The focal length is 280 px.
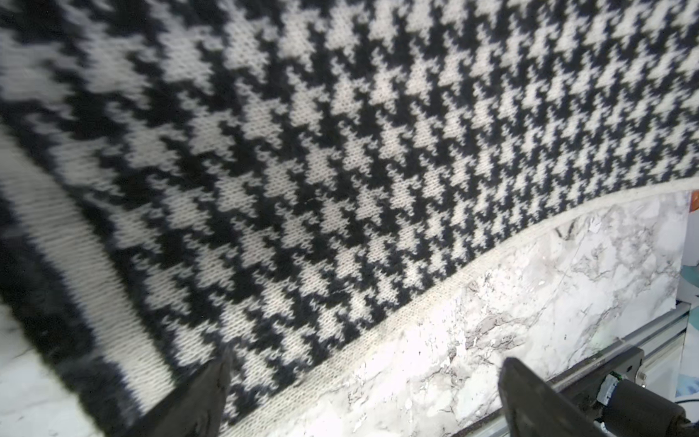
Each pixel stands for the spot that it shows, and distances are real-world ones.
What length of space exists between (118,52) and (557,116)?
225 mm

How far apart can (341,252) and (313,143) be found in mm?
55

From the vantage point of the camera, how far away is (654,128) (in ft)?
0.677

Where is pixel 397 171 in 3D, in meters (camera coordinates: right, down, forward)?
(0.026, -0.024, 0.147)

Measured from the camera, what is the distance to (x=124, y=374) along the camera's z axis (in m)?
0.125

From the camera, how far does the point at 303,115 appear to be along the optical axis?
0.121 metres

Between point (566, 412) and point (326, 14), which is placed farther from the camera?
point (326, 14)

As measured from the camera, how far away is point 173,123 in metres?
0.106

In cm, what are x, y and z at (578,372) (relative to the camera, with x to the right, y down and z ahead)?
(27.2, 17.0, 32.6)

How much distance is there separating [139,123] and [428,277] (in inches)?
6.39

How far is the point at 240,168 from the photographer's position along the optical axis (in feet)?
0.392

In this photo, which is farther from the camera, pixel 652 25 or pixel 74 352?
pixel 652 25

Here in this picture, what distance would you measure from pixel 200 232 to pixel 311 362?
92 mm

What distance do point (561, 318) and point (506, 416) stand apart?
27.8cm

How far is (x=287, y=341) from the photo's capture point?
0.497 feet

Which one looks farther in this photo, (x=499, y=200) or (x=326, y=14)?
(x=499, y=200)

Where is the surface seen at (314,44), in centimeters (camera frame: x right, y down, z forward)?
(-1.4, -6.7, 11.3)

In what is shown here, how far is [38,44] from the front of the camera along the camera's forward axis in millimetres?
87

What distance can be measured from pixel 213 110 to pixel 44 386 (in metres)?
0.128

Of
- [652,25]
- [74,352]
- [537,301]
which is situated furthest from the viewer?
[537,301]

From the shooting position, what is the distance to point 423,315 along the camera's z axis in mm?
188

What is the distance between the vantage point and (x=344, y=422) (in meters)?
0.189

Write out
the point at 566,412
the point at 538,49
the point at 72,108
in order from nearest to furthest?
the point at 566,412, the point at 72,108, the point at 538,49
